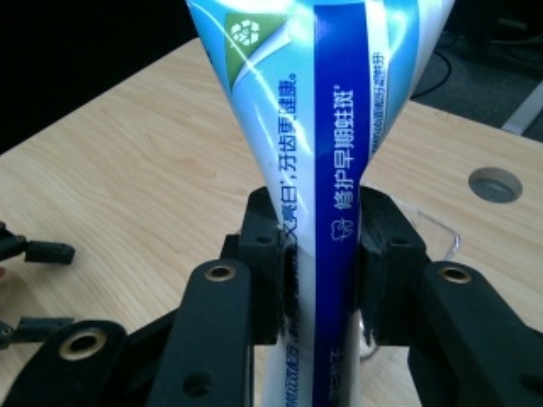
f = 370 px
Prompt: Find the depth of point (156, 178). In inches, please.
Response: 17.4 inches.

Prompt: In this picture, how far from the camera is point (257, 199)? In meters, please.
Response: 0.099 meters.

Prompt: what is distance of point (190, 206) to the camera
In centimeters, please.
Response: 40.5 centimeters.

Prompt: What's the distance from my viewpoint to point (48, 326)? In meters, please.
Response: 0.304 meters.

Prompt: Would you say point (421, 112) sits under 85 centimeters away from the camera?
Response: Yes.

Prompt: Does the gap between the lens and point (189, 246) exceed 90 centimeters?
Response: No.

